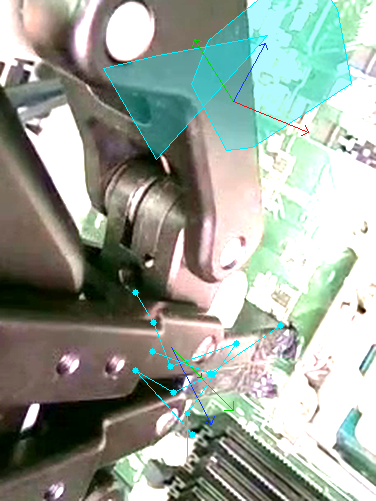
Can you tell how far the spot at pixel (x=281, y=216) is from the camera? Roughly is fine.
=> Approximately 0.20m
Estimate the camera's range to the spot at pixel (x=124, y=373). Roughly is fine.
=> Approximately 0.10m
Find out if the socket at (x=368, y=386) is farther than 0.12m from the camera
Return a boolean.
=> True
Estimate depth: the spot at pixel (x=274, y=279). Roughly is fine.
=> Approximately 0.20m
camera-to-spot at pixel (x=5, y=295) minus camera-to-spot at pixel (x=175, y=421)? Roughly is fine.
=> Approximately -0.06m
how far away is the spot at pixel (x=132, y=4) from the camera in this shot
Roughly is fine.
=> Approximately 0.07m
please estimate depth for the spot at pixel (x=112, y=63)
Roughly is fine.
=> Approximately 0.07m
